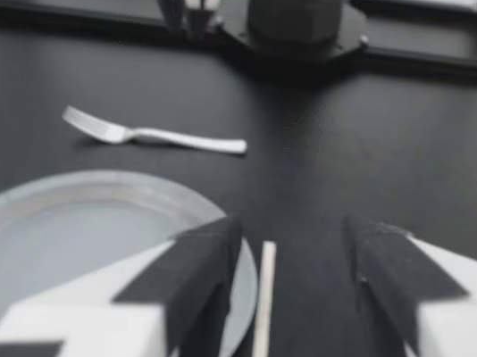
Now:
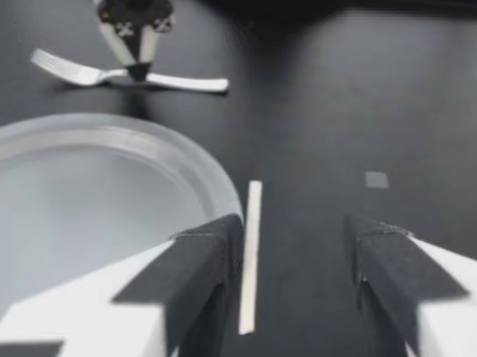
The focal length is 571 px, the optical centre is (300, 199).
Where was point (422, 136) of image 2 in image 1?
[429, 202]
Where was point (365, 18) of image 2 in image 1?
[378, 83]
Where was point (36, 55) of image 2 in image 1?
[67, 112]
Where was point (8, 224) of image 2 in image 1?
[37, 277]
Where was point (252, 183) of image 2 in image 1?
[266, 243]
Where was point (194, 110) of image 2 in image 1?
[213, 170]
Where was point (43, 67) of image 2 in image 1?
[73, 124]
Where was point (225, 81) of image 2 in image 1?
[244, 143]
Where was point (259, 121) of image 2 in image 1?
[275, 183]
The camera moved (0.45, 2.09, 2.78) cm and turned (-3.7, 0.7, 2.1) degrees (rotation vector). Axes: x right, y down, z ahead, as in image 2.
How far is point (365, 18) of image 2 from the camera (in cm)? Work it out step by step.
In image 1: (378, 83)
Lens distortion: small
With the camera's turn undone = (378, 83) rotated by (3.7, -0.7, -2.1) degrees = (367, 42)
Disparity in y = 42 - 18 = 24 px
Pixels from centre = 42 - 199 = -157 px
Depth = (focal length * move down - pixels from centre * move ahead) / disparity = (571 * 2.09 - (-157) * 2.78) / 24 = (1193.39 - (-436.46)) / 24 = 1629.85 / 24 = 67.9 cm
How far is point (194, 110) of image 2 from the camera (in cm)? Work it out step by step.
In image 1: (213, 170)
Lens distortion: small
With the camera's turn undone = (213, 170) rotated by (3.7, -0.7, -2.1) degrees = (204, 136)
Disparity in y = 136 - 110 = 26 px
Pixels from centre = 136 - 199 = -63 px
Depth = (focal length * move down - pixels from centre * move ahead) / disparity = (571 * 2.09 - (-63) * 2.78) / 26 = (1193.39 - (-175.14)) / 26 = 1368.53 / 26 = 52.6 cm
